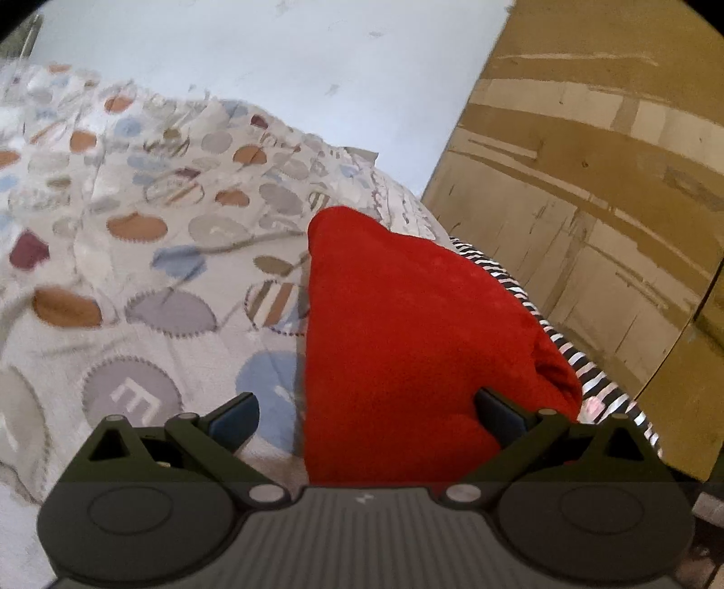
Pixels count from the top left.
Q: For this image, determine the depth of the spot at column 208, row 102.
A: The scene depth at the spot at column 208, row 102 is 514 mm.
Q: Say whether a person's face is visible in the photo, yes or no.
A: No, none is visible.
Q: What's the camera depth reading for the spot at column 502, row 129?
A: The distance from the camera to the spot at column 502, row 129 is 1103 mm.
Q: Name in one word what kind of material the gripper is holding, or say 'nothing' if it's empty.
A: Fabric
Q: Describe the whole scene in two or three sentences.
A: A black two-fingered gripper is pinching a bright red piece of fabric over a surface covered by a pale sheet with a pattern of multicoloured round spots. A black-and-white striped edge shows behind the fabric. On the right stands a brown, wood-like panelled structure, with a plain pale wall in the background.
